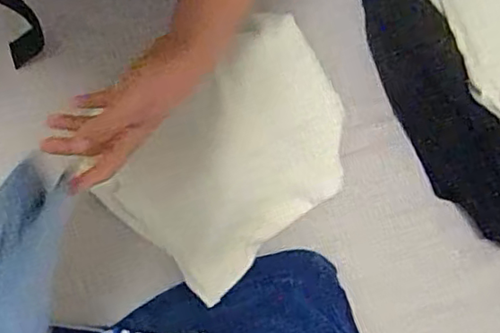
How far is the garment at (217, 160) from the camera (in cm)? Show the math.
Edge pixels: (310, 45), (132, 230)
Physical size ≈ 25.6 cm
Size in the image = sqrt((310 - 132)^2 + (230 - 45)^2) = 257 px
Focal length ≈ 600 px
Depth = focal length * physical size / size in the image = 600 * 25.6 / 257 = 59.8 cm
